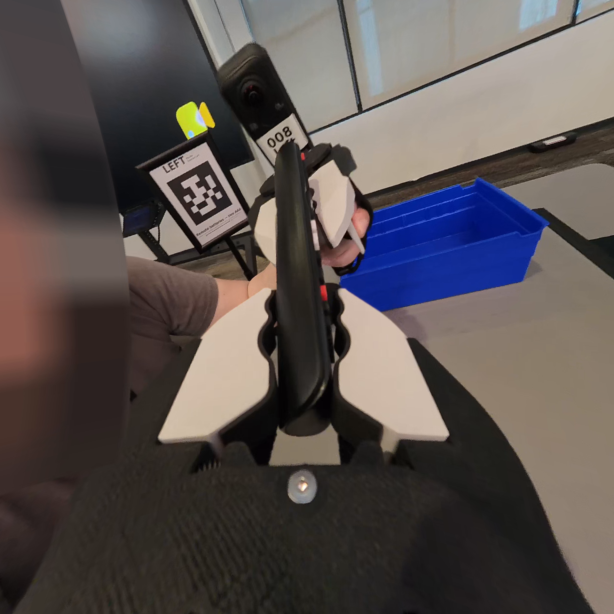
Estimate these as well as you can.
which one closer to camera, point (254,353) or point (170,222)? point (254,353)
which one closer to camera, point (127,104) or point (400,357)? point (400,357)
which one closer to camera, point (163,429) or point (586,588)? point (163,429)
